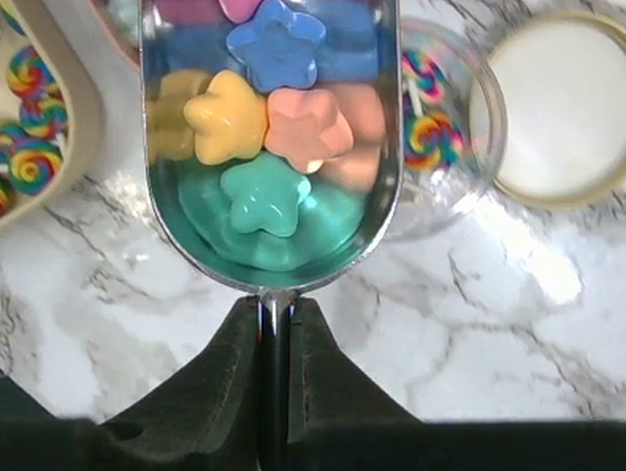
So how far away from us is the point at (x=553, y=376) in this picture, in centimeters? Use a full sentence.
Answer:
The estimated depth of the point at (x=553, y=376) from the camera is 31.2 cm.
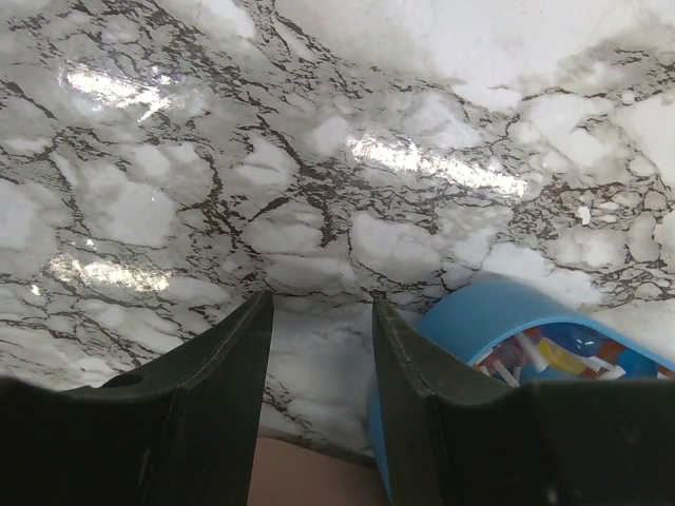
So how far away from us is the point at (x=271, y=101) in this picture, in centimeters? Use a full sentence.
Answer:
The estimated depth of the point at (x=271, y=101) from the camera is 13.3 cm.
